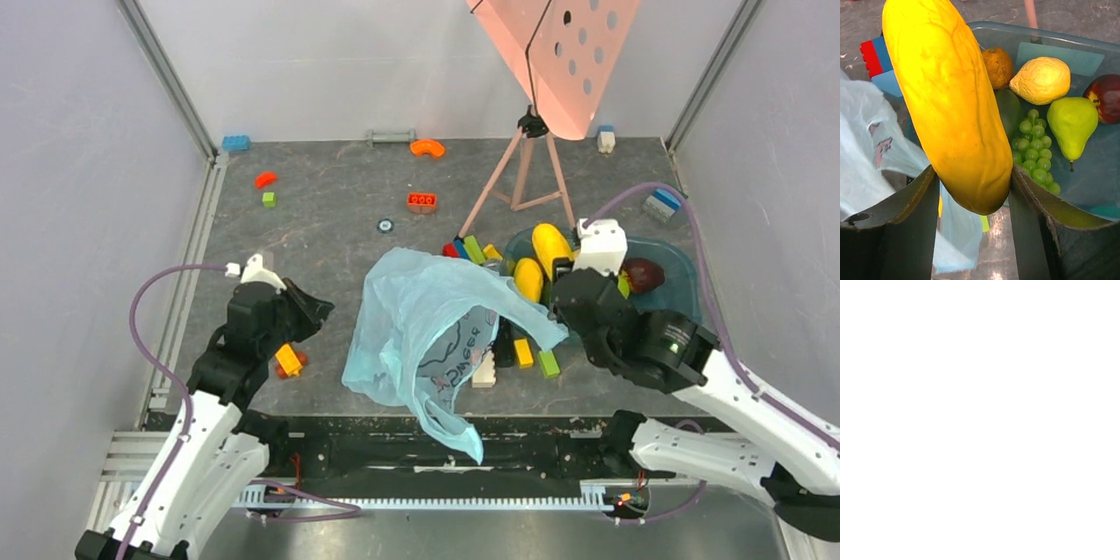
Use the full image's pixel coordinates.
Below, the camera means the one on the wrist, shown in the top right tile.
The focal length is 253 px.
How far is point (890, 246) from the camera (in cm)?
6.3
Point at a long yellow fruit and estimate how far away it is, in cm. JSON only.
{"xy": [947, 99], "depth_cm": 11.4}
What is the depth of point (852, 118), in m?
0.205
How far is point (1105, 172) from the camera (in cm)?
40.2
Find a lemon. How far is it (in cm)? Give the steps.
Location: (1040, 79)
Edge pixels: (1027, 101), (1060, 60)
Size in the image = √((1060 - 1027)² + (101 - 60)²) = 53 px
Actual size ≈ 7.4 cm
Distance = focal length · actual size / size in the image = 253 · 7.4 / 53 = 35.3 cm
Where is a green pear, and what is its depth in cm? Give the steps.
Location: (1071, 122)
Edge pixels: (1054, 135), (1098, 118)
Size in the image = √((1098 - 1054)² + (135 - 118)²) = 47 px
Actual size ≈ 6.3 cm
Distance = focal length · actual size / size in the image = 253 · 6.3 / 47 = 33.9 cm
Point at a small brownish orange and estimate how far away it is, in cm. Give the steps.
Location: (997, 65)
Edge pixels: (993, 47), (1005, 86)
Size in the image = √((1005 - 993)² + (86 - 47)²) = 41 px
Actual size ≈ 6.0 cm
Distance = focal length · actual size / size in the image = 253 · 6.0 / 41 = 37.0 cm
